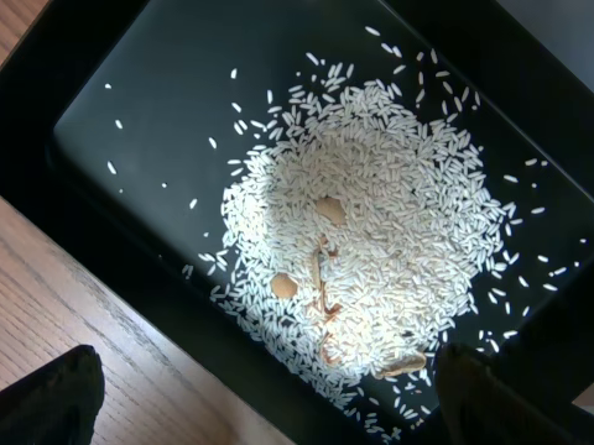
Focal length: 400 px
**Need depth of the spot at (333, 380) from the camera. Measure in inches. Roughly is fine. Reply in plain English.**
8 inches or so.

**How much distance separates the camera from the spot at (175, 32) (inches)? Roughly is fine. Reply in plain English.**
Estimated at 7 inches.

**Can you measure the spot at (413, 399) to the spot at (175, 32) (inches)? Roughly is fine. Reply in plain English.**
Approximately 9 inches.

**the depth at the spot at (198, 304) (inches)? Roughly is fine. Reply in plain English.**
Estimated at 8 inches.

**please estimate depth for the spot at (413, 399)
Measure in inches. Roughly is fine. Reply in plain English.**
About 9 inches.

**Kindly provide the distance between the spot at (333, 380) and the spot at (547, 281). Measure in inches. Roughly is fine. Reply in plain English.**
My estimate is 5 inches.

